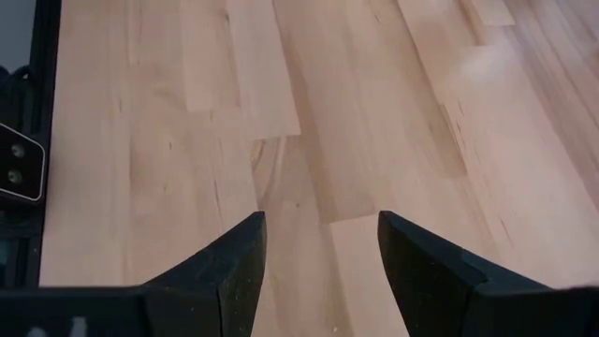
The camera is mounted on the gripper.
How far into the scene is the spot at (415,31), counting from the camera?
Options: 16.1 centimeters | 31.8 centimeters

31.8 centimeters

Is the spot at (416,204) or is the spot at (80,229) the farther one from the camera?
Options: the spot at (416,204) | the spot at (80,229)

the spot at (416,204)

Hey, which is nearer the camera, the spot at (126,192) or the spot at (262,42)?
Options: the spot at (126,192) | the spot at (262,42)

the spot at (126,192)

